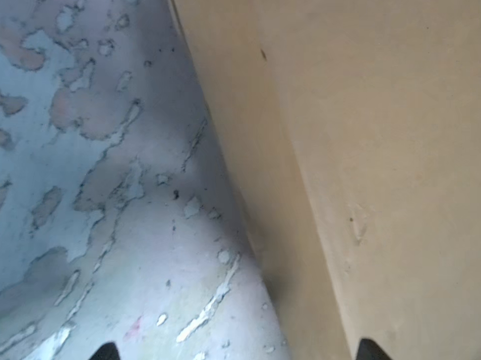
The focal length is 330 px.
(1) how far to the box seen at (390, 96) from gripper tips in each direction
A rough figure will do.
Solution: 75 mm right, 43 mm up and 91 mm forward
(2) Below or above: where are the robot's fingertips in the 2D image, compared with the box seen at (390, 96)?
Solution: below
